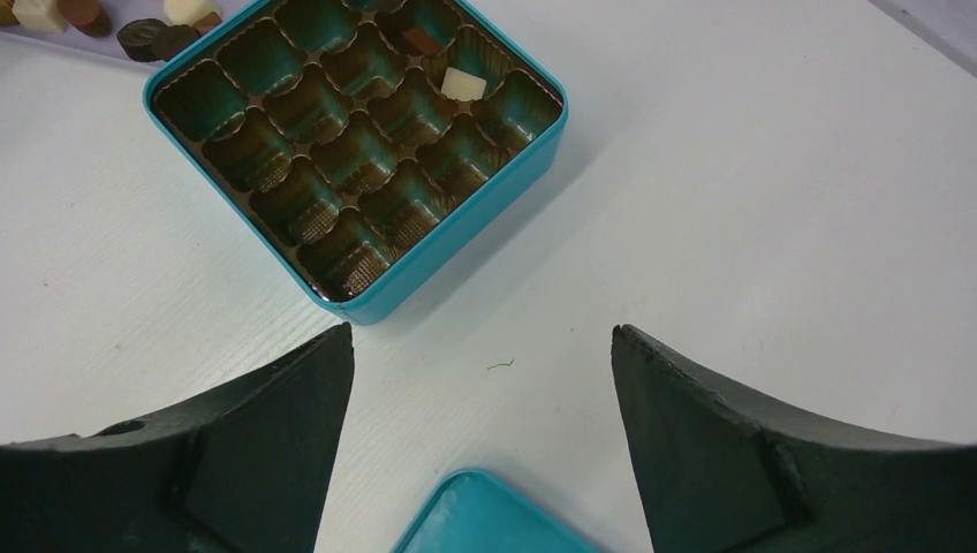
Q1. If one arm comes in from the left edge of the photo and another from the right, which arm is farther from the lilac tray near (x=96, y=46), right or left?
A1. right

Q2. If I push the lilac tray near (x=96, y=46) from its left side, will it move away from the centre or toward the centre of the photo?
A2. toward the centre

